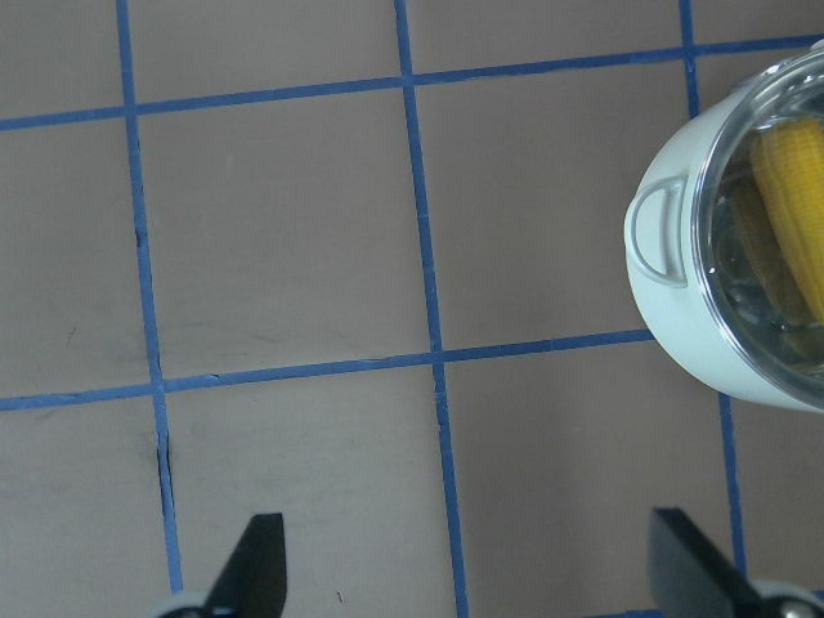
According to the camera on the gripper, do we move up or down to point at the pot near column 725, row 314? Answer in a sentence. It's up.
how far do my fingers have to go to hit the corn near column 786, row 155, each way
Report lengths in cm. Answer in a sentence. You'd move 25 centimetres right, 14 centimetres up and 27 centimetres forward.
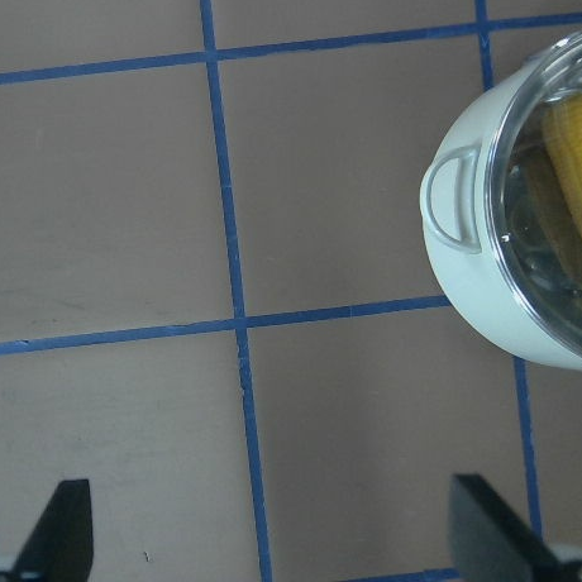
According to the camera on the gripper, do we move up or down to point at the lid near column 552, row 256? Answer in a sentence. It's up.
how far do my fingers have to go to hit the corn near column 580, row 125, each way
Report lengths in cm. Answer in a sentence. You'd move 25 centimetres right, 14 centimetres up and 28 centimetres forward.
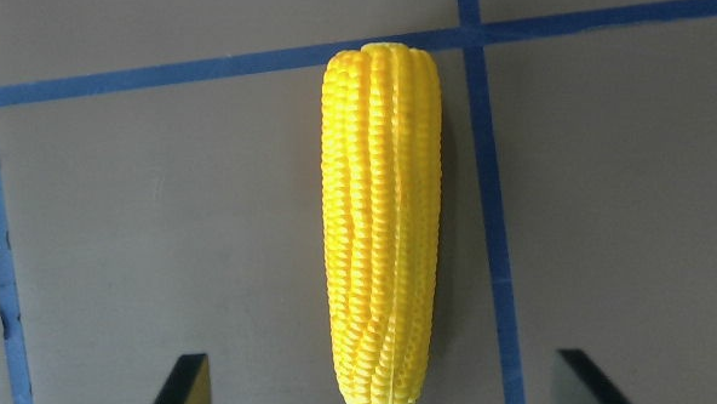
According to the camera on the gripper, do we move up or down to point at the corn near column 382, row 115? Answer in a sentence. It's up.
